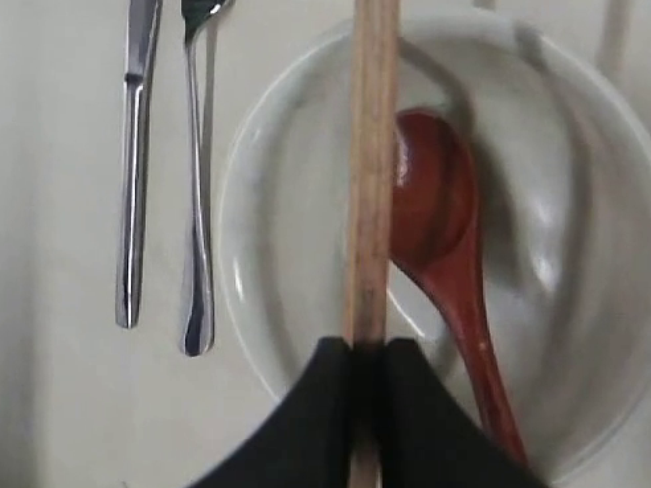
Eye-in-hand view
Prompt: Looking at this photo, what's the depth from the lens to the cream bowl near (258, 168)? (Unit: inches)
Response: Around 7.9 in.

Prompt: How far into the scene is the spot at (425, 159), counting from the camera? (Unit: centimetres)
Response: Around 19.2 cm.

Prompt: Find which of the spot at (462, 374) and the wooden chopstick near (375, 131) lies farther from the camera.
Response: The spot at (462, 374).

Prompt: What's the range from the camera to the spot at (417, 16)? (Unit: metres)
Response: Around 0.160 m.

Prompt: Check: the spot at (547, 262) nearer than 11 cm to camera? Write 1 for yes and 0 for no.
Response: 0

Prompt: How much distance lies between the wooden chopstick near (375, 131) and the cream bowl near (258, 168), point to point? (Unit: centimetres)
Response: Around 9.7 cm.

